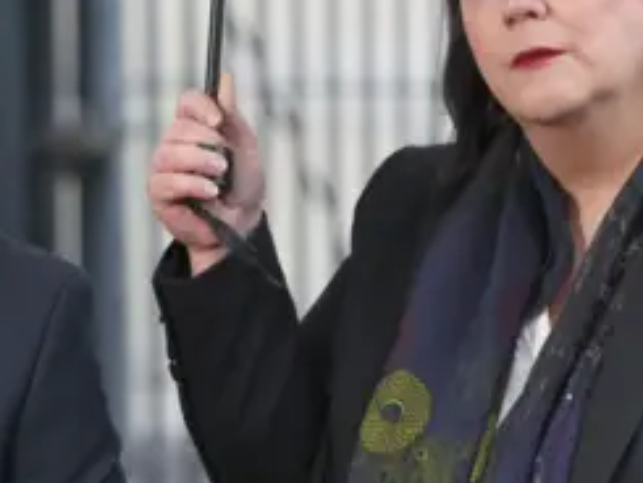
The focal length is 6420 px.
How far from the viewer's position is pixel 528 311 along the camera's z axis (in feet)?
20.1

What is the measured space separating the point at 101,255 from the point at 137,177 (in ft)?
4.20

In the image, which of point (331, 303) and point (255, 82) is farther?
point (255, 82)

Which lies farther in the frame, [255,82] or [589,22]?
[255,82]

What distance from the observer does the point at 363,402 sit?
627 centimetres

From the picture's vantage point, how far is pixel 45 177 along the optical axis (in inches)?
434

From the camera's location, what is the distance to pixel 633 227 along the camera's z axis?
6.00m

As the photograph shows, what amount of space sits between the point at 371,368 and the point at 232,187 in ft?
0.83

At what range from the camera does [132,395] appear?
12517mm

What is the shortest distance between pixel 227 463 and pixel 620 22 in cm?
75

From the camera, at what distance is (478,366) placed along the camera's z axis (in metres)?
6.03

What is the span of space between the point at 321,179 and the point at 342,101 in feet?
0.56

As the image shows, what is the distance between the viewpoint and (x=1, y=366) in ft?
19.6

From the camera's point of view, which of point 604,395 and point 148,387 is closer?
point 604,395

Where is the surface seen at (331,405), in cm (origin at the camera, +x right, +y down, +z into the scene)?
(1, 16, 640)

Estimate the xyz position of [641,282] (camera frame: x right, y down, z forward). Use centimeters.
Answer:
(29, 4, 591)

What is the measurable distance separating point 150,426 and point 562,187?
20.3ft

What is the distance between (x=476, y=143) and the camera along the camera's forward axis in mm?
6497

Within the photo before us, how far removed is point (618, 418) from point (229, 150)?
0.75 metres

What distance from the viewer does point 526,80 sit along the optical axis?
5.92 metres

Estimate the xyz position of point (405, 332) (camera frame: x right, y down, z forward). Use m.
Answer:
(0.08, 0.09, 6.26)
